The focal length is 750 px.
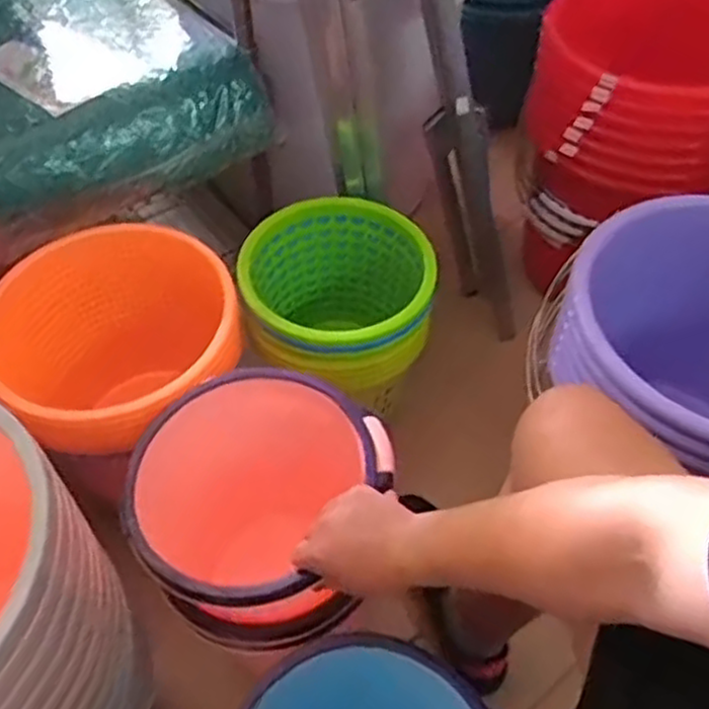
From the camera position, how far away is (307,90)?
107.6cm

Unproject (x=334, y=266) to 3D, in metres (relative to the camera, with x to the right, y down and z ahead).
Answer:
(-0.029, -0.127, 1.065)

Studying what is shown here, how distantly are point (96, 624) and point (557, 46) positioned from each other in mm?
883

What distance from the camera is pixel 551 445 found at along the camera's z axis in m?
0.590

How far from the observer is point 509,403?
130.8cm

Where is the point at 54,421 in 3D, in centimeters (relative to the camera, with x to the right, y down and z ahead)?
(-32.2, 7.0, 80.4)

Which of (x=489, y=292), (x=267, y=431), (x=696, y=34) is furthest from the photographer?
(x=489, y=292)

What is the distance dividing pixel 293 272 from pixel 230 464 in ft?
1.026

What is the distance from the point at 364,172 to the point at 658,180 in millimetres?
417

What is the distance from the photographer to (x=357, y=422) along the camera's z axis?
2.464ft

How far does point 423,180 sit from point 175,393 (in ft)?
2.289

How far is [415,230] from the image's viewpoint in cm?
98.2

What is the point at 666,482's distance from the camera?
1.446ft

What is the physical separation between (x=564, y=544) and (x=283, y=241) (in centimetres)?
67.1

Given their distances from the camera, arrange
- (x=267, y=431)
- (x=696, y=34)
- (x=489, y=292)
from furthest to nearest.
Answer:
(x=489, y=292), (x=696, y=34), (x=267, y=431)

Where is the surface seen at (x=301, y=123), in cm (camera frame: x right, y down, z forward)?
(-8.4, -36.6, 115.4)

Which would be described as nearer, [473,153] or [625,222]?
[625,222]

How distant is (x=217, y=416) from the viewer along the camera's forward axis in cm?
83.6

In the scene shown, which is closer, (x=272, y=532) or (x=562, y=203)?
(x=272, y=532)

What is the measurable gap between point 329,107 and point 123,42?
1.072 ft

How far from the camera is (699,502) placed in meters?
0.417

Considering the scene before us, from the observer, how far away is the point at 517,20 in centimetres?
134.9

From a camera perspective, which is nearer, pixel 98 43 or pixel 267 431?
pixel 267 431
